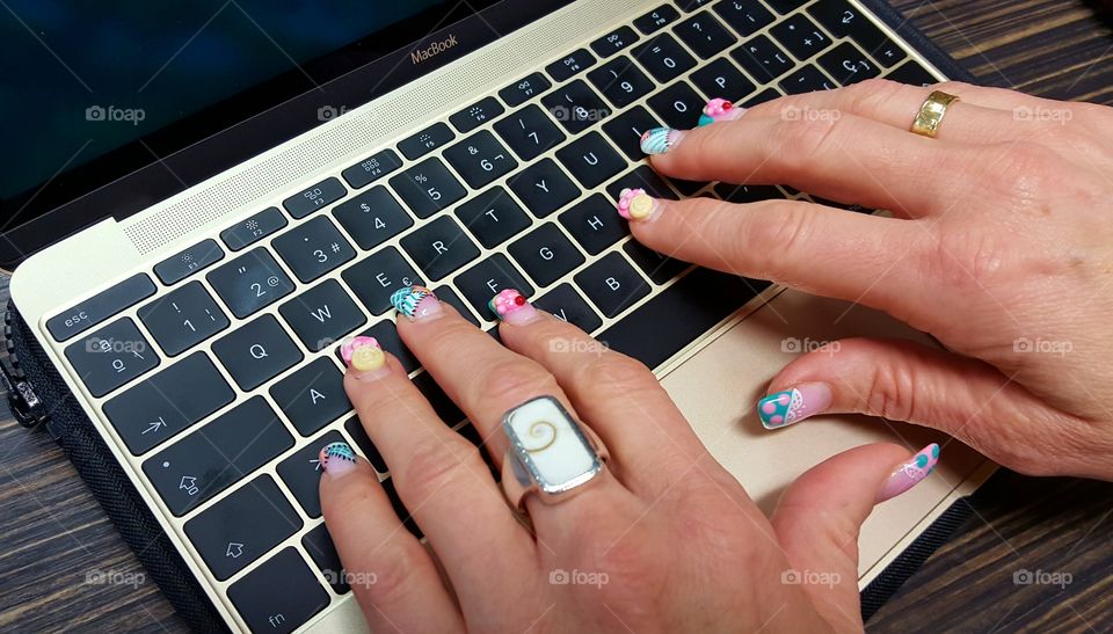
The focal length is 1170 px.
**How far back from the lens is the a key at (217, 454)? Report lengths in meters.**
About 0.258 m

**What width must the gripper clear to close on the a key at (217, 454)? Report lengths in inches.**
About 1.2 in

